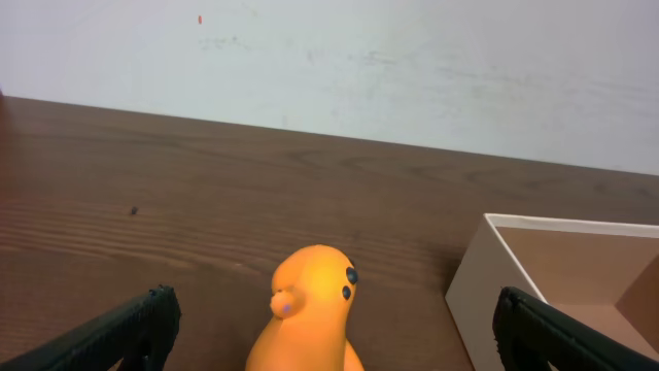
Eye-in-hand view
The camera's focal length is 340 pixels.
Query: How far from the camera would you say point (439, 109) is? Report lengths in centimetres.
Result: 58.3 centimetres
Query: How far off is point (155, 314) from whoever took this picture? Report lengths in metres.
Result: 0.088 metres
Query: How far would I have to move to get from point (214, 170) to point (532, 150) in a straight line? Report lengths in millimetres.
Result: 566 millimetres
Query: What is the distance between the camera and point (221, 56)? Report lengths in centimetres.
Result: 53.5 centimetres
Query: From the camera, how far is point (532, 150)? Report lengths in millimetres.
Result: 626 millimetres
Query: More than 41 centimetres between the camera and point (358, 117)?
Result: yes
